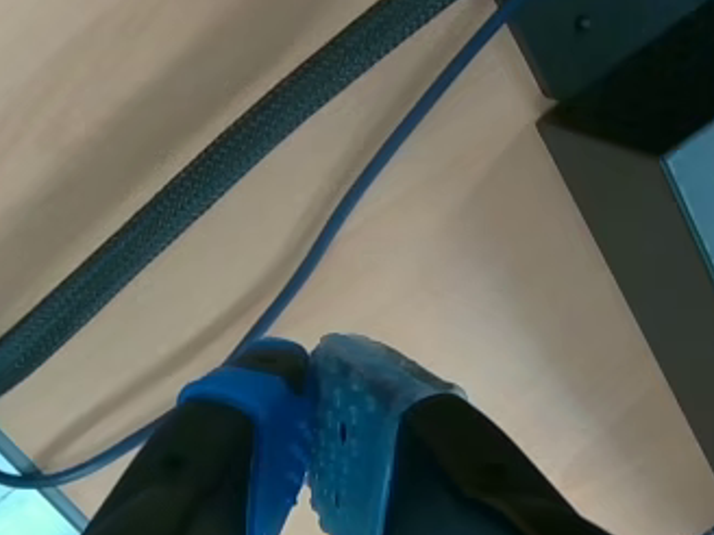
Operator: From this vantage point, how far off is the wooden desk seen at (x=29, y=85) (inches)? Roughly is fine.
Robot: 11 inches.
Operator: Check whether the distance from the camera to point (x=434, y=331) exceeds 8 inches.
Robot: Yes.
Operator: From where this photo was taken, how far away is point (x=429, y=192) (inches)? Roughly is fine.
Robot: 13 inches.
